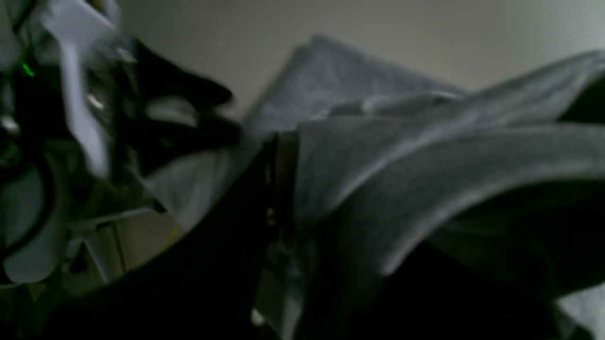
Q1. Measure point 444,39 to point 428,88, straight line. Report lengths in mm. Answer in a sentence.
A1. The distance of point 444,39 from point 428,88 is about 39 millimetres.

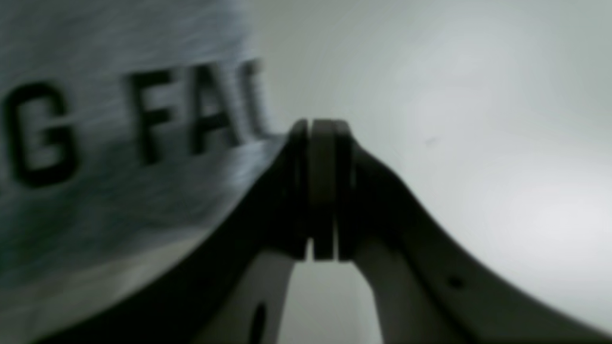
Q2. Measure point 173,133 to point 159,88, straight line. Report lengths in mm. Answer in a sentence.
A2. The distance of point 173,133 from point 159,88 is about 23 millimetres.

